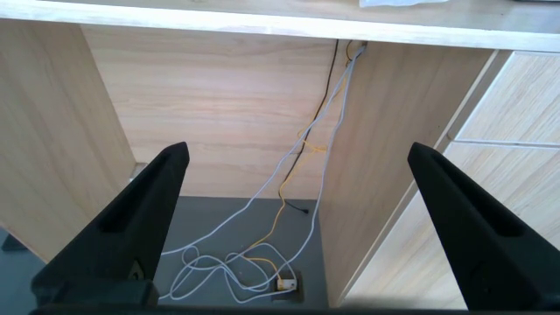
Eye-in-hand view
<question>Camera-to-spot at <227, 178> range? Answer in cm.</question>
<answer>roughly 123.2 cm</answer>
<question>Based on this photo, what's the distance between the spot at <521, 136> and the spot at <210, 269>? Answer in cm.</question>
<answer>roughly 102.6 cm</answer>
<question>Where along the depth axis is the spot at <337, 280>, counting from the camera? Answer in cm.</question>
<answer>roughly 94.7 cm</answer>
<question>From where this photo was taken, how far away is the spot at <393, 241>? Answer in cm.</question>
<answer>roughly 60.1 cm</answer>
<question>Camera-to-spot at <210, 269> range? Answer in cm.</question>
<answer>roughly 110.7 cm</answer>
